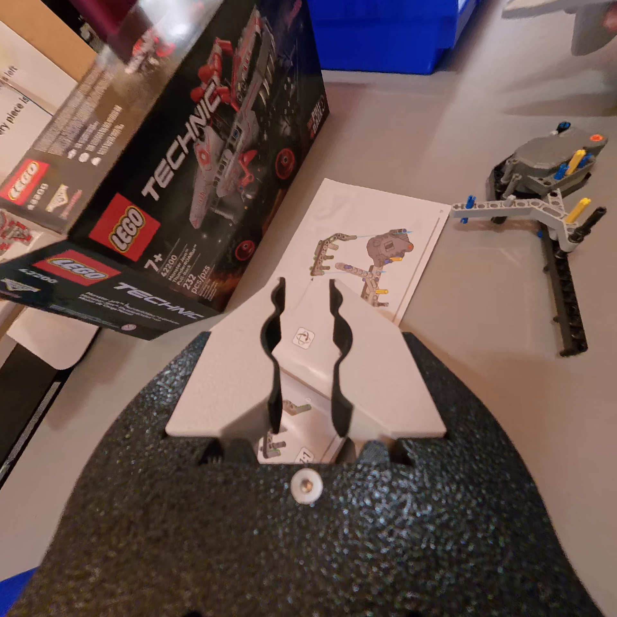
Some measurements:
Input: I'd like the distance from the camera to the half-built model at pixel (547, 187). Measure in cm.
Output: 18.3cm or so.
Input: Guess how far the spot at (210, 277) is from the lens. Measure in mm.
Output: It's roughly 228mm from the lens.
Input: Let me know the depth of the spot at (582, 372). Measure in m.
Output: Around 0.169m.
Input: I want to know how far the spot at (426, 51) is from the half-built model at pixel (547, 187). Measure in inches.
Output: The distance is about 7.6in.
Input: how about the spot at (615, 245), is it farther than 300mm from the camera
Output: No.
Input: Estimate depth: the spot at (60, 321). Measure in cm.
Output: About 31.5cm.
